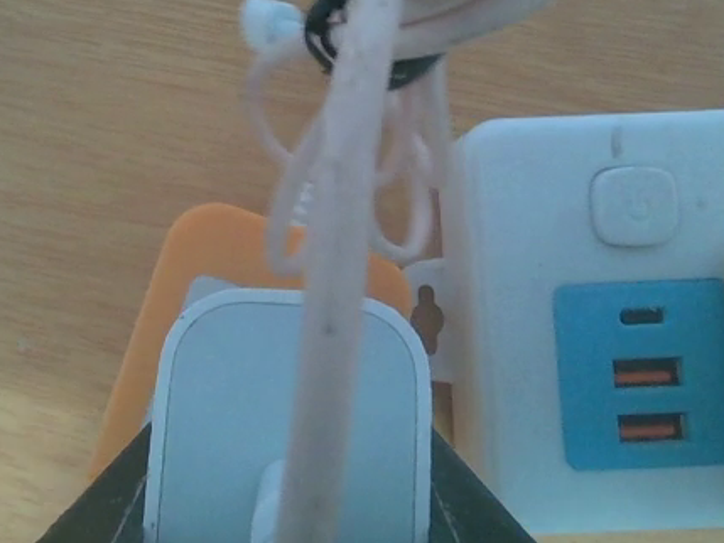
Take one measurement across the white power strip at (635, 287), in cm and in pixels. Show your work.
True size ≈ 7.6 cm
Opposite edges: (629, 115), (644, 528)
Apparent size = √((644 − 629)² + (528 − 115)²) = 413 px
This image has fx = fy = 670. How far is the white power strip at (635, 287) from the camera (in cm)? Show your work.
Distance from the camera = focal length × true size ÷ apparent size = 670 × 7.6 ÷ 413 = 12.3 cm
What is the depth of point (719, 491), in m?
0.118
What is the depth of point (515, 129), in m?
0.128
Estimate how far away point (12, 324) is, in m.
0.156
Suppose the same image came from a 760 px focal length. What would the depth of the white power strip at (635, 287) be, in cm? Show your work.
Distance from the camera = focal length × true size ÷ apparent size = 760 × 7.6 ÷ 413 = 14.0 cm
